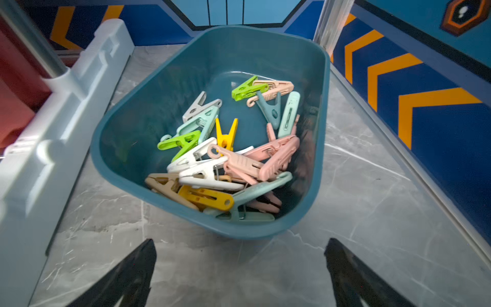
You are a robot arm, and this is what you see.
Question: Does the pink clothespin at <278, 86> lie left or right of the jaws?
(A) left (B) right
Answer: B

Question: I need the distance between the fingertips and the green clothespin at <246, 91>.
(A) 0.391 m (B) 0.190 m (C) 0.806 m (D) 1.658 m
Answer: B

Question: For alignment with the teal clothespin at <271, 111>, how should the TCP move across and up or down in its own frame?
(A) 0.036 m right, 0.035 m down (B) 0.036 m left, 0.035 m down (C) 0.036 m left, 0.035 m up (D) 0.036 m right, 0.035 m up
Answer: D

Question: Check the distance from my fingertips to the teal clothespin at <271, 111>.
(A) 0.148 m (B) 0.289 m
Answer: A

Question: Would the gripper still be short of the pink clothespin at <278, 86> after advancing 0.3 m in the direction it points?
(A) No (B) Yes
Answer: A

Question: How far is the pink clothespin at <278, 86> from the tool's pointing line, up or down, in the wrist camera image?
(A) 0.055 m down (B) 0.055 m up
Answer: B

